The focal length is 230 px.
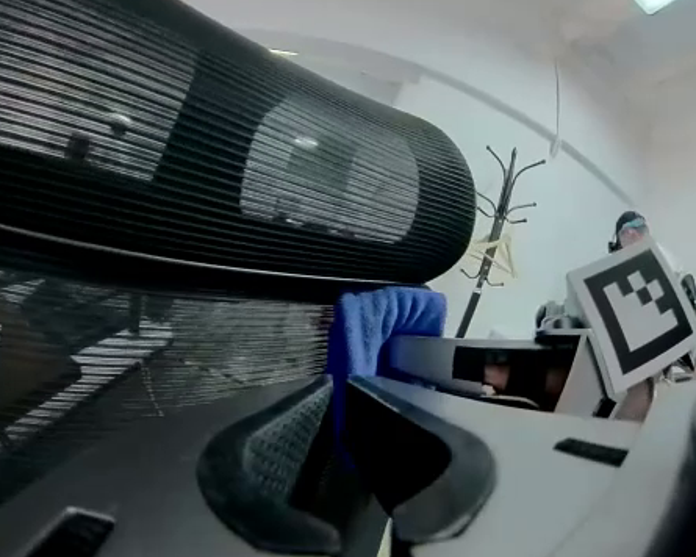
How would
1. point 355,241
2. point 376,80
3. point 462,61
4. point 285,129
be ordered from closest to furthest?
point 285,129
point 355,241
point 462,61
point 376,80

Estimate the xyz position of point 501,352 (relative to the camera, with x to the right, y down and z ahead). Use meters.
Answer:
(0.085, 0.042, 0.117)

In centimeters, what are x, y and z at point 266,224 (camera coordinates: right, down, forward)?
(-4.3, -2.9, 11.9)

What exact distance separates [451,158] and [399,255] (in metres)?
0.09

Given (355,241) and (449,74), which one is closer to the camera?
(355,241)

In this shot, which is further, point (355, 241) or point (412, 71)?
point (412, 71)

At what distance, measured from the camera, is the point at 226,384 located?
129mm

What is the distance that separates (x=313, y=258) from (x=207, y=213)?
0.211ft

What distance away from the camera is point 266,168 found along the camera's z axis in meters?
0.11

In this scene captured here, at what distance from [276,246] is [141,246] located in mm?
66

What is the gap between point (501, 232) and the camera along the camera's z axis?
1.10 meters

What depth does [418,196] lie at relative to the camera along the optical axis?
0.16m

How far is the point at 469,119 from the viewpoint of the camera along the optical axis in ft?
3.88

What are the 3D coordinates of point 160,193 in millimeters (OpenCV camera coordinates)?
(-82, -37, 82)

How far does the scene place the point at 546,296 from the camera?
140.4 cm

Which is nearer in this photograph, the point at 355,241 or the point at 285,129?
the point at 285,129

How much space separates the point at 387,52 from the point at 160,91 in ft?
5.30

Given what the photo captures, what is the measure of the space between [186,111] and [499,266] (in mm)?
1350

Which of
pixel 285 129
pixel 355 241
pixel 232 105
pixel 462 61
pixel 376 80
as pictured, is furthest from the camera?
pixel 376 80

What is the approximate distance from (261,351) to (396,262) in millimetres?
112

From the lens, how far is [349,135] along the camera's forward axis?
14.1cm

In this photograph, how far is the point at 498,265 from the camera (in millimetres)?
1110

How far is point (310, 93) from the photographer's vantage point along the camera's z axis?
13.0 cm
